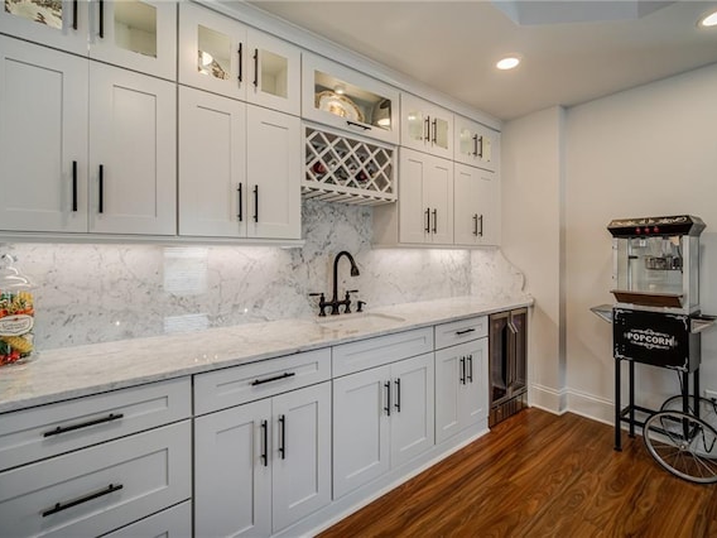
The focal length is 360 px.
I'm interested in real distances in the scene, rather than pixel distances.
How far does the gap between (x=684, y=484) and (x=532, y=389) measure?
4.05 feet

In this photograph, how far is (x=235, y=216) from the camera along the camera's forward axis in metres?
1.89

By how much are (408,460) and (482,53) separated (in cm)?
267

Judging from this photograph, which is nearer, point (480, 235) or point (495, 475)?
point (495, 475)

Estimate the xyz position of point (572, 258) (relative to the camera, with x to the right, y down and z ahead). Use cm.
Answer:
(190, -10, 324)

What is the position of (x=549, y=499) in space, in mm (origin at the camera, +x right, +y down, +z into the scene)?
(1112, 1344, 2120)

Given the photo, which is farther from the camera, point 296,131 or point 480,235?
point 480,235

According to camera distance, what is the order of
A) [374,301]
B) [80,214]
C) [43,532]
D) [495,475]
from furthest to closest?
[374,301], [495,475], [80,214], [43,532]

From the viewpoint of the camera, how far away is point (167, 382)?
138 centimetres

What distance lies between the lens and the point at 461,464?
2476mm

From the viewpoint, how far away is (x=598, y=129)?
3.10 metres

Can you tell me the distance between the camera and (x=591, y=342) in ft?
10.3

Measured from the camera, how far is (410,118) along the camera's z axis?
2752 millimetres

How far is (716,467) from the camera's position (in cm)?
242

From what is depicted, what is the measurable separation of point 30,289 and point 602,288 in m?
3.84

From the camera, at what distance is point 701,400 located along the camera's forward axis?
252cm

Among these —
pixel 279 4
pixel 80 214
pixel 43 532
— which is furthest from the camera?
pixel 279 4

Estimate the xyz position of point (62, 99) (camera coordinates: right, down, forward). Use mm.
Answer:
(-1212, -694, 1432)

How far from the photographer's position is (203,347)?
5.59 ft

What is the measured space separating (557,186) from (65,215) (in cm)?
348

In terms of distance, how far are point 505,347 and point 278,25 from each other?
2.90m

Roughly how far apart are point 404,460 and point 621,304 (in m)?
1.86

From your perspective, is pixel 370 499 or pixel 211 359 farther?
pixel 370 499
